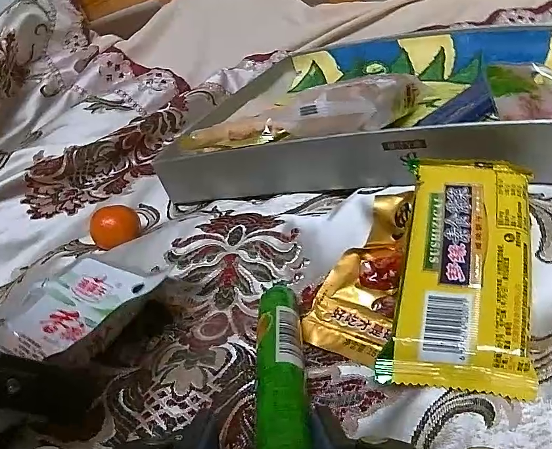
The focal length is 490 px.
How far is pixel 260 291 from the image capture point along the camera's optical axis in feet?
0.74

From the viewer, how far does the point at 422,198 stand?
20.4 centimetres

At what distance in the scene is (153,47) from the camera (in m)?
0.61

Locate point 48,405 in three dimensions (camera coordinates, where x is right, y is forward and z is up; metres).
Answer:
(-0.074, 0.138, -0.056)

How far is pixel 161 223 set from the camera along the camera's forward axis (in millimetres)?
341

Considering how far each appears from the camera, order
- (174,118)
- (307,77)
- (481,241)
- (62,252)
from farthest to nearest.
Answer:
(307,77)
(174,118)
(62,252)
(481,241)

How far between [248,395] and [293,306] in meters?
0.04

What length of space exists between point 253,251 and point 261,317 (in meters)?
0.06

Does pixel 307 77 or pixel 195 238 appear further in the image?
pixel 307 77

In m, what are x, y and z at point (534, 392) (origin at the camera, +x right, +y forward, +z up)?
(0.086, 0.140, -0.052)

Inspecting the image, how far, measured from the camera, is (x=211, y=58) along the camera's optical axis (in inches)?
23.48

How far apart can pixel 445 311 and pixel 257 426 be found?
79 mm

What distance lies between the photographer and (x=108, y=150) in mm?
416

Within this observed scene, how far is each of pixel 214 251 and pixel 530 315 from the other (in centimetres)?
15.6

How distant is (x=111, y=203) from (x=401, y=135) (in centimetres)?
23.1

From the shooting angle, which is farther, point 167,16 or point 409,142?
point 167,16

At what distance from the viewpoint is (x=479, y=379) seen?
0.488 feet

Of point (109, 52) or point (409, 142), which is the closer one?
point (409, 142)

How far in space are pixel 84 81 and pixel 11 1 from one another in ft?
1.70

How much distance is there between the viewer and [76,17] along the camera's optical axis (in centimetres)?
67.5

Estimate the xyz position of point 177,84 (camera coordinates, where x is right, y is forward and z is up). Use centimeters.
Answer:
(-11.6, 56.9, 17.1)

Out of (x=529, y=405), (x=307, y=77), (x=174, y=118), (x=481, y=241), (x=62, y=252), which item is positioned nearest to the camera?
(x=529, y=405)

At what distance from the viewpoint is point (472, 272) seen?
0.567 ft
